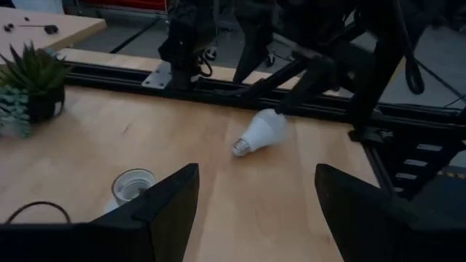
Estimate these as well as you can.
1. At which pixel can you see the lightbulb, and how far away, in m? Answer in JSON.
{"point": [259, 134], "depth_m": 0.375}
